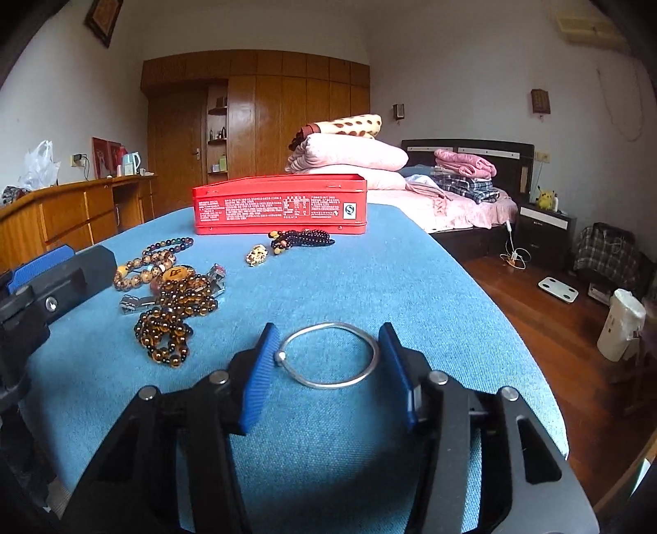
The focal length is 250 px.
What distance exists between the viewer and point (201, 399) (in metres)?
0.063

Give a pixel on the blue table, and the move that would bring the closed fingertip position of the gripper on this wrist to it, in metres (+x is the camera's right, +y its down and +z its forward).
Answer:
(411, 288), offset (0.060, -0.022, 0.051)

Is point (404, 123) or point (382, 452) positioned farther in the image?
point (404, 123)

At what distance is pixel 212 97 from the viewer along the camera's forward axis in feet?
9.186

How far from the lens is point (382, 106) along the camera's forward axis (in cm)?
333.8

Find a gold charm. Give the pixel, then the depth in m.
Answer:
(256, 255), 0.228 m

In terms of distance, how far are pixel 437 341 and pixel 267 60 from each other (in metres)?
4.123

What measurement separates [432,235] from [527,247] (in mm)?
1055

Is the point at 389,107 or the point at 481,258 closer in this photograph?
the point at 481,258

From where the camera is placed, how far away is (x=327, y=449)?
0.073 m

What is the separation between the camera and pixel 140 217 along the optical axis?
1.605 meters

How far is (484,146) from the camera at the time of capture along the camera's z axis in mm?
2042

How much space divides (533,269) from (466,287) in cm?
197.5

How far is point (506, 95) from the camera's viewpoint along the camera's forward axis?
1.600 m

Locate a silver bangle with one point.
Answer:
(329, 386)

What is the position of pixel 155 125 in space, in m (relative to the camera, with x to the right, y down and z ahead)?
(-2.729, -2.253, 2.755)

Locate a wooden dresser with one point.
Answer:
(62,214)

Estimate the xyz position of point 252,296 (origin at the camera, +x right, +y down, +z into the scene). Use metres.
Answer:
(-0.053, 0.019, 0.169)

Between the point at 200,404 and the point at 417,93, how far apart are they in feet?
12.305

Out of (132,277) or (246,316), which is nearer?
(246,316)

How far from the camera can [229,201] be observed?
1.020 ft
